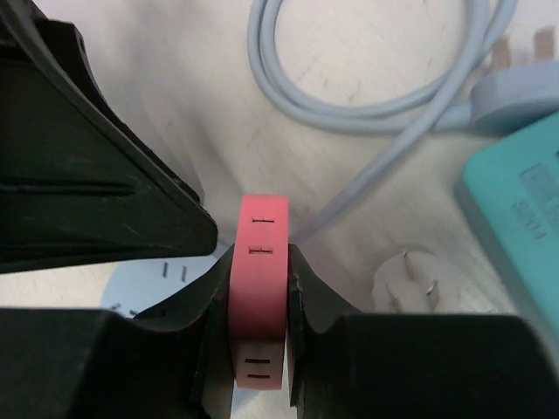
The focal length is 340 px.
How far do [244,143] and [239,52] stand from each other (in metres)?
0.059

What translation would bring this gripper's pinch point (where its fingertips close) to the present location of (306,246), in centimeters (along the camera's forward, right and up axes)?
(3.0, 2.0, 0.0)

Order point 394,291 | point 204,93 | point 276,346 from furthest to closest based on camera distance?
point 204,93
point 394,291
point 276,346

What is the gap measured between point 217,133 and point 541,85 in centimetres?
15.9

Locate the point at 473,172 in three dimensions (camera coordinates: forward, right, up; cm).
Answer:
(12.5, 7.1, 1.6)

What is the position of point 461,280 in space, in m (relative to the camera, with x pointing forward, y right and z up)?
(0.150, 0.080, -0.029)

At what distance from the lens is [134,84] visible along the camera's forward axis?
0.242m

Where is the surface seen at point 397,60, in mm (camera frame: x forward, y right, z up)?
(171, 59, 78)

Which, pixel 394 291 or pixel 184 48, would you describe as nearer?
pixel 394 291

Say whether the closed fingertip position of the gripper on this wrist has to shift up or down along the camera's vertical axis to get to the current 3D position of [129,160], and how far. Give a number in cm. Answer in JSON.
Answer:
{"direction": "up", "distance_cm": 3.5}

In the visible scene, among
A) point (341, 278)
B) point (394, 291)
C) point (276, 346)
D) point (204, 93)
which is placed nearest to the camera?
point (276, 346)

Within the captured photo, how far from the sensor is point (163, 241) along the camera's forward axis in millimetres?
122

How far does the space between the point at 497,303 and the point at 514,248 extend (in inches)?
1.58

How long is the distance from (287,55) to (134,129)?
11.8 centimetres

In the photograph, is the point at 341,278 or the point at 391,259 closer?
the point at 391,259

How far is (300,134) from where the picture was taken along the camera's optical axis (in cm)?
18.8

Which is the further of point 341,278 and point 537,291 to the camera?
point 341,278

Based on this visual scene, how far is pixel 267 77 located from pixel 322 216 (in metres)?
0.090

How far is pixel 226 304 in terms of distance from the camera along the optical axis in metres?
0.092

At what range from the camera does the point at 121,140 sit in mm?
110

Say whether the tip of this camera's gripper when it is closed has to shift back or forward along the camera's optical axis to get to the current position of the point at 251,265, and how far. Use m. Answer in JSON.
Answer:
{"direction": "back", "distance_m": 0.046}

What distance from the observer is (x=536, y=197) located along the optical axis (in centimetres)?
11.5

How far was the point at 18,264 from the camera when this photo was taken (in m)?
0.102

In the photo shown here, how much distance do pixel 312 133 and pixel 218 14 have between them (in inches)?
4.27

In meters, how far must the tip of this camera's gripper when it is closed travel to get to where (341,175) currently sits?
0.059

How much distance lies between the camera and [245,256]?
0.348 feet

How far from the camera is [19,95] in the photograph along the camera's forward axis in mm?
98
